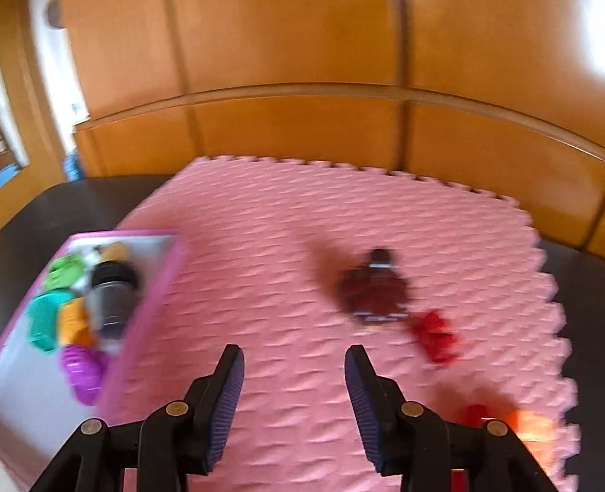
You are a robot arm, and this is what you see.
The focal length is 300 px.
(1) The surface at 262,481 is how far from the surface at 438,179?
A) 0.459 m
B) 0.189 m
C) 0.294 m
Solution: A) 0.459 m
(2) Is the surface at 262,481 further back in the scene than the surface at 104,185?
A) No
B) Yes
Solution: A) No
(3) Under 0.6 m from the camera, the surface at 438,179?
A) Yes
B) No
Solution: A) Yes
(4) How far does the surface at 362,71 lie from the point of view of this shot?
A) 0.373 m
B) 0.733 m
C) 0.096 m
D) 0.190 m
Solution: A) 0.373 m
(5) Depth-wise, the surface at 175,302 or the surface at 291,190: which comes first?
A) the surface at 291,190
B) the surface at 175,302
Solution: B) the surface at 175,302
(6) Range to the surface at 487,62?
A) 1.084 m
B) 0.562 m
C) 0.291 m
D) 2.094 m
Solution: C) 0.291 m
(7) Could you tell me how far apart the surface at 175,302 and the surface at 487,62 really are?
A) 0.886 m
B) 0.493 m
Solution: B) 0.493 m
